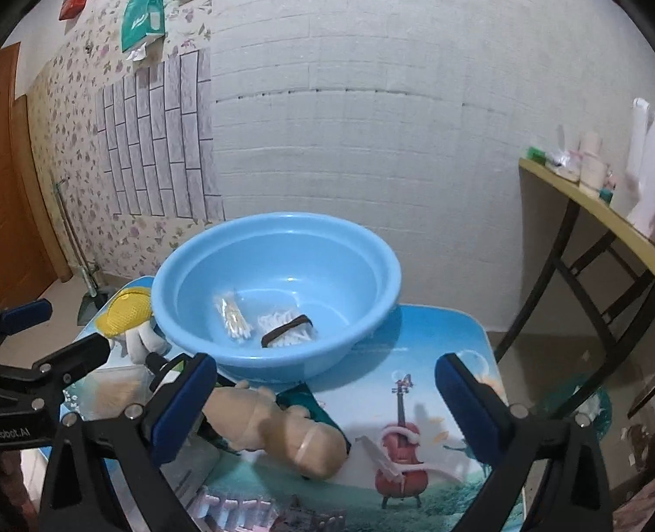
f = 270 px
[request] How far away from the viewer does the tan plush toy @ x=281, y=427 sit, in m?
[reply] It's about 0.16 meters away.
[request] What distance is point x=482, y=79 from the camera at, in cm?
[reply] I'd estimate 47 centimeters.
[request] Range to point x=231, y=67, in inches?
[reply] 22 inches.
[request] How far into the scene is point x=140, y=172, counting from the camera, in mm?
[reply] Depth: 797 millimeters.
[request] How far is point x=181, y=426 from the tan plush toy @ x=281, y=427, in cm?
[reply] approx 11 centimeters
